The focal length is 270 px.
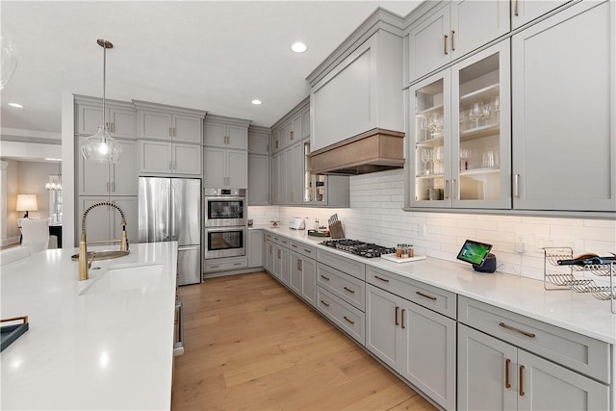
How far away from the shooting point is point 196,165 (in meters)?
4.61

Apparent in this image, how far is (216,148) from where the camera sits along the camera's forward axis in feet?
16.2

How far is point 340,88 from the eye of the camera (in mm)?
2779

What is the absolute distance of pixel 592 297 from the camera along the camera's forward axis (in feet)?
4.75

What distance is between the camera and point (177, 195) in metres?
4.44

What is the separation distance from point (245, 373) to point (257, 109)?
3.73m

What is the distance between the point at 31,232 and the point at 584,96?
29.9 feet

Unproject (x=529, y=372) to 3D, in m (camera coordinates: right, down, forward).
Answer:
(1.08, 0.81, 1.32)

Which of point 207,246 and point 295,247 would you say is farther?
point 207,246

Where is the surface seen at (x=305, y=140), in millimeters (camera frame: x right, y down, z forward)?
(-37, -1006, 4180)

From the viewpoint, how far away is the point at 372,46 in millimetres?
2340

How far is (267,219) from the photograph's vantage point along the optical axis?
5.81 m

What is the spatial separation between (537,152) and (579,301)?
0.81m

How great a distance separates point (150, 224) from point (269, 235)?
6.32 ft

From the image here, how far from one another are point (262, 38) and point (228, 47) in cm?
40

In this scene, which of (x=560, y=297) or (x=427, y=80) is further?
(x=427, y=80)

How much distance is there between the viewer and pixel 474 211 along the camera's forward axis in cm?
185

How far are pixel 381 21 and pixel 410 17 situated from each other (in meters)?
0.25

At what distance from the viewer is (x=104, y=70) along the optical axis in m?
2.90

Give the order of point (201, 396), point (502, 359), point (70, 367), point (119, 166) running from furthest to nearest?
point (119, 166) → point (201, 396) → point (502, 359) → point (70, 367)

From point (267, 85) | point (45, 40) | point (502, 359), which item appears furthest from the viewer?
point (267, 85)

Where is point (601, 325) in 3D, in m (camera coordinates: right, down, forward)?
(1.22, 0.50, 1.14)
